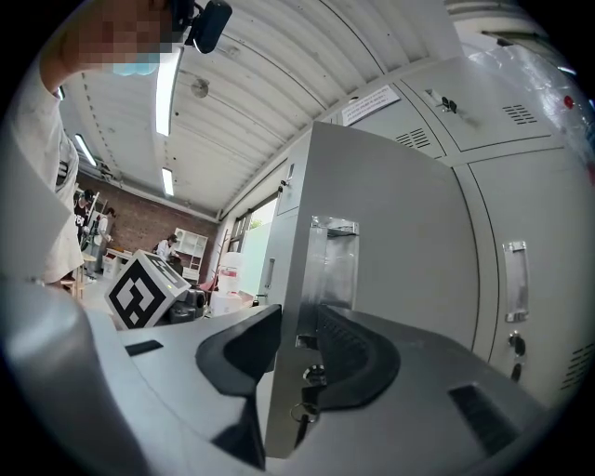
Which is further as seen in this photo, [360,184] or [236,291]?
[236,291]

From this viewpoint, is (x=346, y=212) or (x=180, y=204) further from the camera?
(x=180, y=204)

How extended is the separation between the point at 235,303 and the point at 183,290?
4.887ft

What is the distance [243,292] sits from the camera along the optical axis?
7.835ft

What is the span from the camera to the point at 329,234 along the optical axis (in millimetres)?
123

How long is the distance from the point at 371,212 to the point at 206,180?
3.573 meters

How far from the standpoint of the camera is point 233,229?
12.319 ft

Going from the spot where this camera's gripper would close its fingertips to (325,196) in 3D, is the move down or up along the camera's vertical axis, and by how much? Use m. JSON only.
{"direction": "up", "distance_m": 0.091}

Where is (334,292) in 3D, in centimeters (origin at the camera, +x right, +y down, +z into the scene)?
(3.0, 4.7, 11.2)

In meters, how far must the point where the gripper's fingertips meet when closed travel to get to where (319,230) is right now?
0.066

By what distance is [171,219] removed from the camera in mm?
3349

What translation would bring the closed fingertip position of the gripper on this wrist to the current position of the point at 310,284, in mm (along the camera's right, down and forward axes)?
(17, -13, 8)

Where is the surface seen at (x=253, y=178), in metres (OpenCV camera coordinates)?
(-0.854, -1.079, 2.442)

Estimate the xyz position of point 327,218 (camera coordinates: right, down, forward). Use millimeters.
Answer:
(26, -17, 126)

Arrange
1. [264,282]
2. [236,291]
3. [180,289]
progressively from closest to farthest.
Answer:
[180,289] < [264,282] < [236,291]

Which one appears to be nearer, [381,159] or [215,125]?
[381,159]

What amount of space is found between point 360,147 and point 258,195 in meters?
2.811

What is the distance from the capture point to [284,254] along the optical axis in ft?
1.457

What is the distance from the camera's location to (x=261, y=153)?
201.9 cm

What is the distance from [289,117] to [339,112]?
53.90 inches

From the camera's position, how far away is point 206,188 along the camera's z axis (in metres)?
2.973

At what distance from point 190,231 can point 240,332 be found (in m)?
4.836

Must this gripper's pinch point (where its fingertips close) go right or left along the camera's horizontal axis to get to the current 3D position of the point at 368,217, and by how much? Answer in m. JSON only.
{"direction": "right", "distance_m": 0.071}

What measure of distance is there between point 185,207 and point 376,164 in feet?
15.756

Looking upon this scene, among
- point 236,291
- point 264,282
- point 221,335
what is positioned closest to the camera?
point 221,335

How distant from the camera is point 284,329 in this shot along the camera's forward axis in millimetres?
104

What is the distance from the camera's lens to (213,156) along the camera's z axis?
80.86 inches
